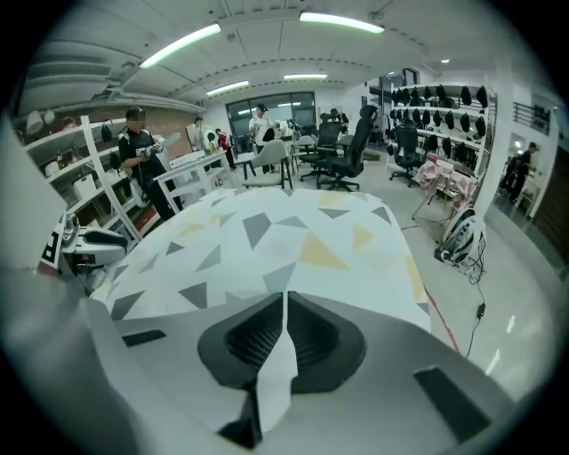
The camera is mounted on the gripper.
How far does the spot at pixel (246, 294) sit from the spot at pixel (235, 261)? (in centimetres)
7.0 cm
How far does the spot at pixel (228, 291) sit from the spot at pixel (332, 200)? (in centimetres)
30.4 cm
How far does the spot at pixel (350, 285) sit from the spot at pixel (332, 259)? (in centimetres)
5.0 cm
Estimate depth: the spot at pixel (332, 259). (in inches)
7.9 in
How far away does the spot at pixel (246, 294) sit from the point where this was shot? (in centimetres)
17.4 cm
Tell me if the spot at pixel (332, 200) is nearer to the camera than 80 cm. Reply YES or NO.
YES
